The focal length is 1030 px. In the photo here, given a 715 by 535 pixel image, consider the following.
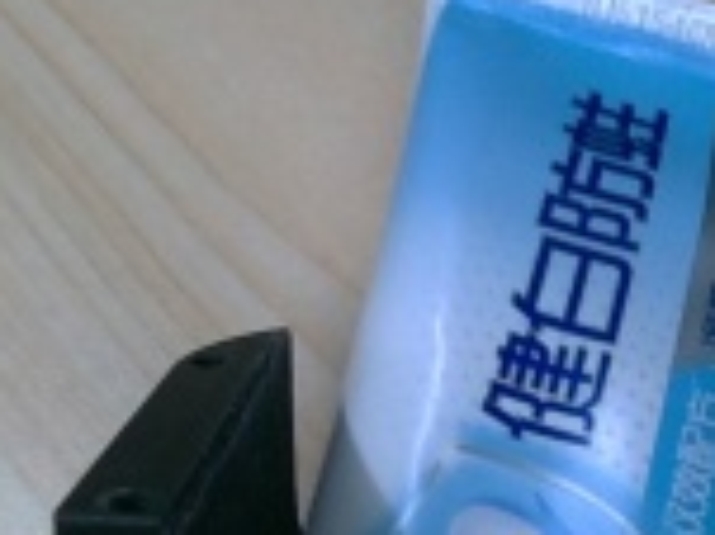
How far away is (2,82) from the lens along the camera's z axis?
141mm

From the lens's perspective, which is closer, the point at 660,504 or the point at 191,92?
the point at 660,504

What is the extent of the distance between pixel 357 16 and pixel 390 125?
0.016 m

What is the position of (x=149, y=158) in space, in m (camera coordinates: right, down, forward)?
(-0.025, -0.013, 0.133)

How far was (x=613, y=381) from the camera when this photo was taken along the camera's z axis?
0.091 m

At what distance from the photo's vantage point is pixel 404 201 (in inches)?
4.11

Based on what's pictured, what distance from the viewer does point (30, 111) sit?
0.138 meters

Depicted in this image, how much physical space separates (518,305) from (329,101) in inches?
1.86

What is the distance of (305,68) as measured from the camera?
133 millimetres

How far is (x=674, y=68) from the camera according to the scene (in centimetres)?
10.7

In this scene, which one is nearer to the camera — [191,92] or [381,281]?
[381,281]

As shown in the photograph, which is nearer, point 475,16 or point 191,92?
point 475,16

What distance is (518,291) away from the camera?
0.095 metres

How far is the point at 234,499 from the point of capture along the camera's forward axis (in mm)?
76

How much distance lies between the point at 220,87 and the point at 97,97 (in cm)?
1.6

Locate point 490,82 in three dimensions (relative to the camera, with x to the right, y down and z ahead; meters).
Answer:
(0.014, -0.019, 0.108)

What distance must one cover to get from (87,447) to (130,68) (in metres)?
0.049

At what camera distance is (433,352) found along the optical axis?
0.093 m

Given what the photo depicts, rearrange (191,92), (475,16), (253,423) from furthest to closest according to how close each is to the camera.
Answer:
(191,92) → (475,16) → (253,423)

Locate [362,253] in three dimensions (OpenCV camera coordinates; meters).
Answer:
(0.001, -0.002, 0.123)

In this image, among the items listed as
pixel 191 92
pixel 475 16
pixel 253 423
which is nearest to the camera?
pixel 253 423
